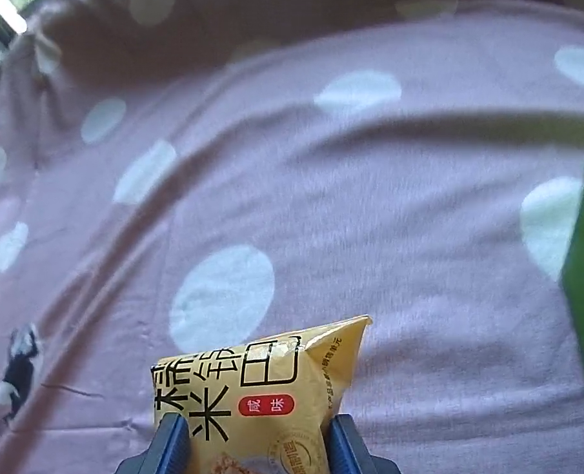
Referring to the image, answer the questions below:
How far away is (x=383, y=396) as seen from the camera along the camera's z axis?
0.507 ft

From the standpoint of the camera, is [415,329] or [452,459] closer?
[452,459]

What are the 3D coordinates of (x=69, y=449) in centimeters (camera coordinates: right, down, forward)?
(-13.6, 12.5, 18.9)

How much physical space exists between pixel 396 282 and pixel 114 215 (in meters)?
0.234

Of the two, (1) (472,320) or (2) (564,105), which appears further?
(2) (564,105)

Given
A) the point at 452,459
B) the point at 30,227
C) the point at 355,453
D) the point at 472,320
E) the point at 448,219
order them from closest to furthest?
the point at 355,453 → the point at 452,459 → the point at 472,320 → the point at 448,219 → the point at 30,227

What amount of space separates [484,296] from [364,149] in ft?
0.408

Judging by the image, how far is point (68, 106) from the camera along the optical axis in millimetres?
456

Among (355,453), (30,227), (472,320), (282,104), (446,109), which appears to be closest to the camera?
(355,453)

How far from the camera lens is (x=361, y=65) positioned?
0.320m

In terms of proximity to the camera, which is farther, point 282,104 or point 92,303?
point 282,104

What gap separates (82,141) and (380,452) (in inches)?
18.34

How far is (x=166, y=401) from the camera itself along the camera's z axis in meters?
0.115

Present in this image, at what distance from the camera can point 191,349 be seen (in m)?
0.205

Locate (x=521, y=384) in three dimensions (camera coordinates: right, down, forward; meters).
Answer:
(0.096, 0.055, 0.136)

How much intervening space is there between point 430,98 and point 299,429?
241mm

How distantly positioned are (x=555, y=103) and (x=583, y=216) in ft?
0.460

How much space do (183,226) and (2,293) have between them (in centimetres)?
22.3

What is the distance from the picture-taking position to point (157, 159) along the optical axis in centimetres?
33.7

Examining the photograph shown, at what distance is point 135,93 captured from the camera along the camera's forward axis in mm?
451

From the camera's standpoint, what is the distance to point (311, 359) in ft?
0.347

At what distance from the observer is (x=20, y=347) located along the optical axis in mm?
252

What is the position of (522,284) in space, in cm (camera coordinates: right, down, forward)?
(10.8, 1.7, 16.3)
